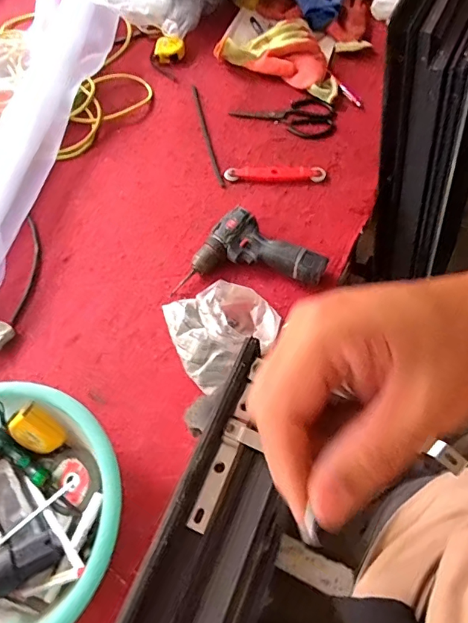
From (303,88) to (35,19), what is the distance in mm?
664

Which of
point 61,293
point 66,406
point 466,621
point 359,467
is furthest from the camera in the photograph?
point 61,293

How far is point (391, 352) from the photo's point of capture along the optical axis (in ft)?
0.654

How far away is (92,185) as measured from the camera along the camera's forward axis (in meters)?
0.933

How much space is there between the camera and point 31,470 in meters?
0.630

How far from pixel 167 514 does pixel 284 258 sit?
535 mm

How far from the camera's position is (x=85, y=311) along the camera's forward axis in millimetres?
786

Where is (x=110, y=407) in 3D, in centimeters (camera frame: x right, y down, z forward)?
(-18.7, 14.6, 69.4)

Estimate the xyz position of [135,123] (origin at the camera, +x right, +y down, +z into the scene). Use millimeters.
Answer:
(-219, -418, 1020)

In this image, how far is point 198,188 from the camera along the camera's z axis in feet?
2.996

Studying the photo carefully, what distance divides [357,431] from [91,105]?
40.92 inches

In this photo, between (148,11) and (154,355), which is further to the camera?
(148,11)

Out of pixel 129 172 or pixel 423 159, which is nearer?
pixel 423 159

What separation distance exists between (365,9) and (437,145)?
26.52 inches

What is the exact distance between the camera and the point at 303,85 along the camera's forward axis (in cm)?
103.5

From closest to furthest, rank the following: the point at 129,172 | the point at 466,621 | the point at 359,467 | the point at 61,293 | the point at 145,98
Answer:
1. the point at 359,467
2. the point at 466,621
3. the point at 61,293
4. the point at 129,172
5. the point at 145,98

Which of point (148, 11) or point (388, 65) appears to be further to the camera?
point (148, 11)

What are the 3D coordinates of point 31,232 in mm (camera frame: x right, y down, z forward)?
(-378, -148, 857)

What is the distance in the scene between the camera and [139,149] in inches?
38.52

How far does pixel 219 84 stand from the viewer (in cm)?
106.4

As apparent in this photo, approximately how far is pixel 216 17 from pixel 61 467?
3.819 ft

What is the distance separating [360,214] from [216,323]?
391 millimetres

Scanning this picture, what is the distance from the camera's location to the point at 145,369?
73.1cm
